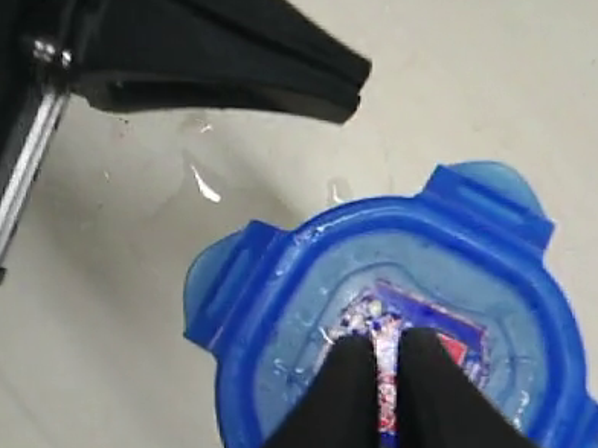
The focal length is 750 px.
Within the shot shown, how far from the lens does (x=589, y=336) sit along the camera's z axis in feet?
1.12

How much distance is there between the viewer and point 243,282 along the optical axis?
0.18 m

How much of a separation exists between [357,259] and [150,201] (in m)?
0.21

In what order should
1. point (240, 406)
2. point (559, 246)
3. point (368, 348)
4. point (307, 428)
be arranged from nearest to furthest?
1. point (307, 428)
2. point (368, 348)
3. point (240, 406)
4. point (559, 246)

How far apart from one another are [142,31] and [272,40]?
1.26 inches

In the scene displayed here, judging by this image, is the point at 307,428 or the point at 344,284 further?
the point at 344,284

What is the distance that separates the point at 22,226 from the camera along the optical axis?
0.37 metres

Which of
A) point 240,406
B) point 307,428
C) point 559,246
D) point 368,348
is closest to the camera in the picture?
point 307,428

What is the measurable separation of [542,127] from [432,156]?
5.7 centimetres

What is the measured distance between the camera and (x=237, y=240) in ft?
0.63

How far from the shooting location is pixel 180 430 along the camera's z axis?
13.52 inches

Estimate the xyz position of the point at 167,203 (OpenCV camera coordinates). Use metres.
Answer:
(-0.063, -0.010, 0.368)

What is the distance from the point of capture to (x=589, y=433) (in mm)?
173

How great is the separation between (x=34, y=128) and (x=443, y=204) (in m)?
0.10

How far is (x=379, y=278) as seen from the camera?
179 millimetres

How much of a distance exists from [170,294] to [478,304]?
8.18 inches

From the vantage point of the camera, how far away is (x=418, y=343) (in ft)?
0.36

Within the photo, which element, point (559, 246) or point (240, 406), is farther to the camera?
point (559, 246)

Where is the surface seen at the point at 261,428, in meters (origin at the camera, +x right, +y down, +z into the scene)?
(-0.008, 0.046, 0.173)

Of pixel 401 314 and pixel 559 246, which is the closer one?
pixel 401 314

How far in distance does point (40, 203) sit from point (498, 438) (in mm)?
326

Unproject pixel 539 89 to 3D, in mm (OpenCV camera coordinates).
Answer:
(121, -68, 370)

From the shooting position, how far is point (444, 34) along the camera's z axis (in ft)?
1.25
